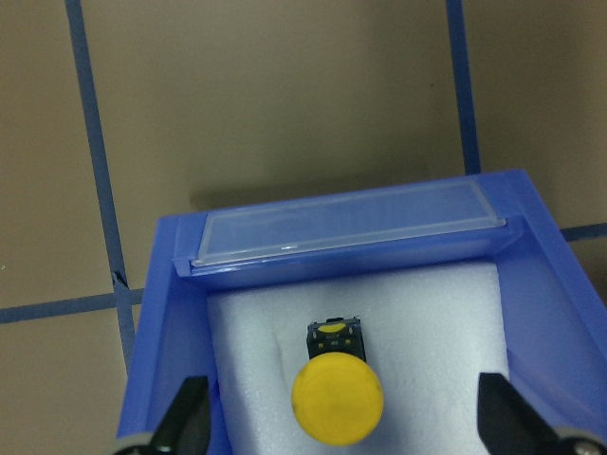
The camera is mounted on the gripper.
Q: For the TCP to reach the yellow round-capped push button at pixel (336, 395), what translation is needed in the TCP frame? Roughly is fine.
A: To get to the yellow round-capped push button at pixel (336, 395): 0cm left, 1cm down and 2cm forward.
